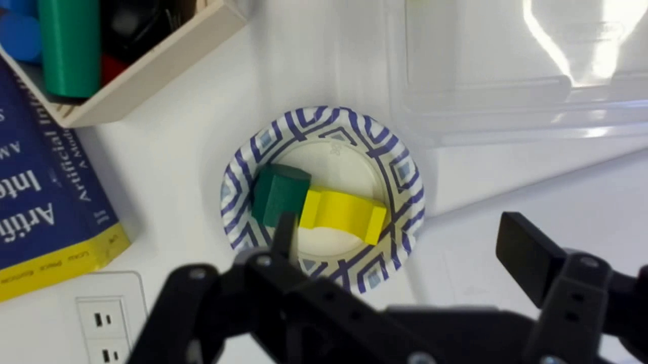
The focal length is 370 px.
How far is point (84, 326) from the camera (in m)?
0.34
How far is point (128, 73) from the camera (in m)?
0.22
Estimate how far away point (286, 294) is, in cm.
9.3
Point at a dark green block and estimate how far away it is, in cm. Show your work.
Position in the image: (282, 185)
Endpoints: (270, 226), (287, 166)
Apparent size = sqrt((287 - 270)^2 + (226 - 166)^2) = 62 px
Physical size ≈ 4.7 cm
Distance from the camera = focal length * physical size / apparent size = 370 * 4.7 / 62 = 28.0 cm
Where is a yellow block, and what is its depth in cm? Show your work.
Position in the image: (347, 213)
Endpoints: (304, 205), (382, 224)
Apparent size = sqrt((382 - 304)^2 + (224 - 205)^2) = 80 px
Physical size ≈ 6.1 cm
Distance from the camera = focal length * physical size / apparent size = 370 * 6.1 / 80 = 28.2 cm
